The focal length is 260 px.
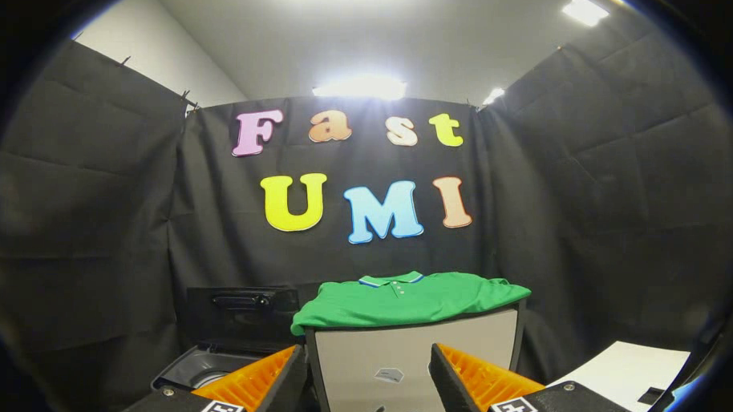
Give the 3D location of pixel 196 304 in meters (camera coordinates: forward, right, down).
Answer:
(0.590, -0.496, 0.306)

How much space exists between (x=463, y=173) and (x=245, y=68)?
277.5cm

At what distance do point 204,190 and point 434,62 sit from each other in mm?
2856

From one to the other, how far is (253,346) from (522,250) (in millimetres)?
1128

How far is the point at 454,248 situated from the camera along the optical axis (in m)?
1.193

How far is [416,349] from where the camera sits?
0.355m

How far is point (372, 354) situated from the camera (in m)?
0.354

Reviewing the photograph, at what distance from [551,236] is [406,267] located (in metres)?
0.669

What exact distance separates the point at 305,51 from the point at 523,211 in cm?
276.1

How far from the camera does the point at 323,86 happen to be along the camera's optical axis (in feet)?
9.749

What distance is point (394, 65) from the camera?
2.689 m

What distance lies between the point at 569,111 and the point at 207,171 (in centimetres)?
169.0

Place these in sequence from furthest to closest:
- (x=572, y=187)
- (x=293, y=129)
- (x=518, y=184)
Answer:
(x=293, y=129), (x=518, y=184), (x=572, y=187)

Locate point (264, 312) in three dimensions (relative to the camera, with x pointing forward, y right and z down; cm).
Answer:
(59.8, -27.3, 31.1)

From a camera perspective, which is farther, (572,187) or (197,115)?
(197,115)

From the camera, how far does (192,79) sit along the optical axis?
160.4 centimetres

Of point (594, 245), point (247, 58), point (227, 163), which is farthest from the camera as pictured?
point (247, 58)

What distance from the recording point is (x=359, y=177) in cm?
130.8

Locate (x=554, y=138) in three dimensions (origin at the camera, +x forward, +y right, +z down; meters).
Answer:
(0.872, 0.783, -0.364)

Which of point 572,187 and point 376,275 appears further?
point 376,275

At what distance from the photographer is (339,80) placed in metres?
2.927

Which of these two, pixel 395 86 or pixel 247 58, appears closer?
pixel 247 58

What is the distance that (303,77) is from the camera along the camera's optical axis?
280.0 cm
